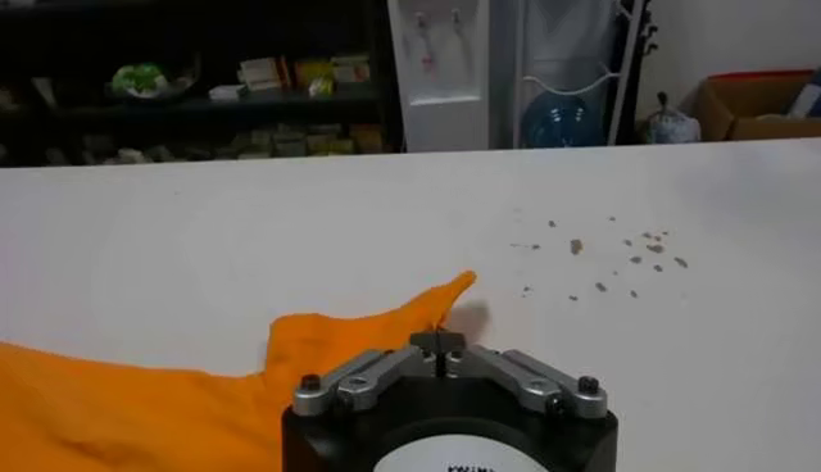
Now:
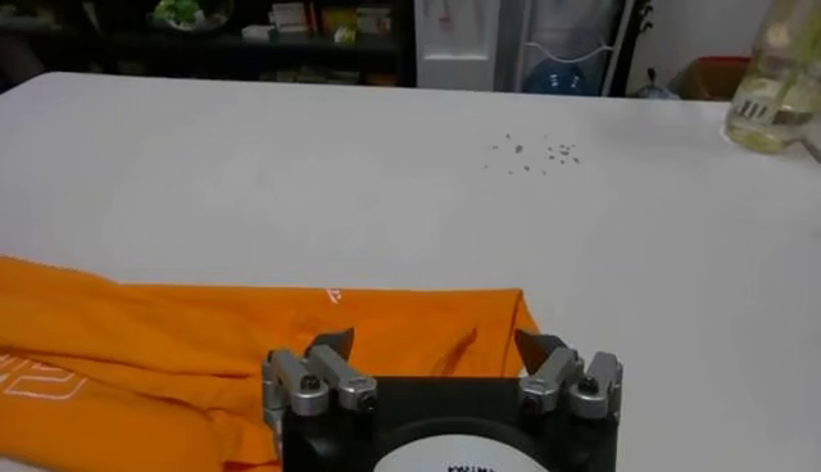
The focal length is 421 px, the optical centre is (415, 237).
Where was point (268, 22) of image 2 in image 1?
[238, 81]
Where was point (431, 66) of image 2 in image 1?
[418, 111]
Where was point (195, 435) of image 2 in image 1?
out of view
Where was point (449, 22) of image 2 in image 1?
[433, 63]
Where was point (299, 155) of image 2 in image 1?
[212, 291]
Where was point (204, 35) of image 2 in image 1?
[168, 101]
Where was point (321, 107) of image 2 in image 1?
[260, 196]
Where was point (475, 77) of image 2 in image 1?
[467, 119]
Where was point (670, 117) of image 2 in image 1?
[803, 169]
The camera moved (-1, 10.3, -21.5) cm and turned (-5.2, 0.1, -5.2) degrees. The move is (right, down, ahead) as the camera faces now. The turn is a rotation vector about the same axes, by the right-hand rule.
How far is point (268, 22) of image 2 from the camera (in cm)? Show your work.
Same point in image 1: (238, 81)
Lens distortion: small
With the camera's turn undone = (238, 81) rotated by (5.2, -0.1, 5.2) degrees = (247, 19)
Parallax in x = 247 − 268 = -21 px
Pixels from centre = 247 − 415 = -168 px
Depth = (focal length × move right − pixels from centre × move ahead) ÷ parallax = (421 × (-1) − (-168) × (-21.5)) ÷ (-21) = (-421 − 3612) ÷ (-21) = -4033 ÷ (-21) = 192.0 cm
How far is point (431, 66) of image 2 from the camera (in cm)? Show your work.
Same point in image 1: (418, 111)
Lens distortion: small
With the camera's turn undone = (418, 111) rotated by (5.2, -0.1, 5.2) degrees = (431, 69)
Parallax in y = 69 − 66 = 3 px, too small to triangulate
Estimated depth ≈ 161.5 cm
